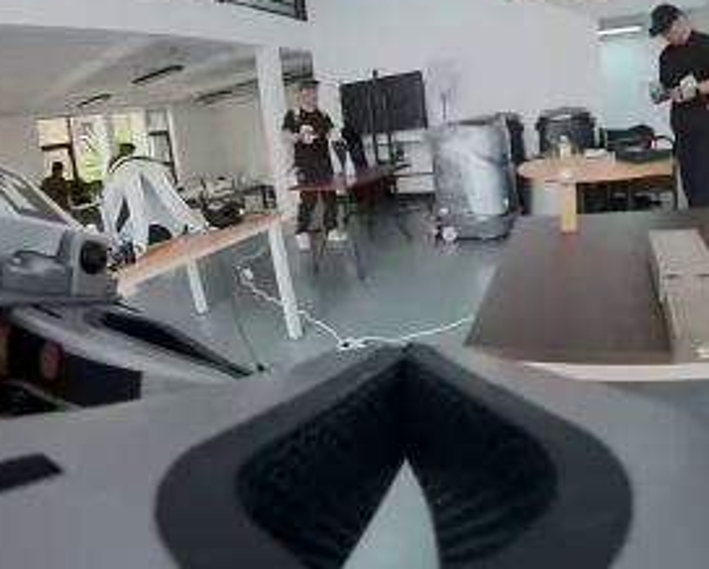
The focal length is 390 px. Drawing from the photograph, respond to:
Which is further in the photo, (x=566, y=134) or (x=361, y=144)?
(x=361, y=144)

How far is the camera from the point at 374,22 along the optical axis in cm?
421.4

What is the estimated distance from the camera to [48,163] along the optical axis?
658.2 cm

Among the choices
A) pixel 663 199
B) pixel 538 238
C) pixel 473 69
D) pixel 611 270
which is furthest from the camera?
pixel 473 69

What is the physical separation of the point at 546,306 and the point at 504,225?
8.431ft

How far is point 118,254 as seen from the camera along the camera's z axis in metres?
1.464

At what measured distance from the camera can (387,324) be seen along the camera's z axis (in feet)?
7.489

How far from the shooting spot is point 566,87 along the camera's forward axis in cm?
345.3

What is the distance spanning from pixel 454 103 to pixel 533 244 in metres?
3.721

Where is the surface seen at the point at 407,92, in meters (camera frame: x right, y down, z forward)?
(0.600, -2.203, 4.142)

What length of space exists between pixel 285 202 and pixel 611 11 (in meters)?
5.208

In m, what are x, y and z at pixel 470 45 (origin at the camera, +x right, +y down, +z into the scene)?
(1.318, -2.686, 3.776)

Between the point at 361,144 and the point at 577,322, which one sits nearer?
the point at 577,322

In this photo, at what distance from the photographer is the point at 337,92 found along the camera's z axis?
483.2cm

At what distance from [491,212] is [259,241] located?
256.2 cm

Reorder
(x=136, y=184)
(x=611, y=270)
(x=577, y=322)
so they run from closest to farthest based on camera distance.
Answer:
(x=577, y=322) < (x=611, y=270) < (x=136, y=184)

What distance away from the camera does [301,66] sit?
571.2 centimetres

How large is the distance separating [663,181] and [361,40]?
3963 mm

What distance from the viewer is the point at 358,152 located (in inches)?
177.14

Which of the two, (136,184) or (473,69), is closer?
(136,184)

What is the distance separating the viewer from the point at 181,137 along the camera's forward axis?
26.685 ft

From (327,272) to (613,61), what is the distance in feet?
18.123

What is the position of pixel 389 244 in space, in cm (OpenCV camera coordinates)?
(31.9, -36.2, 361.1)
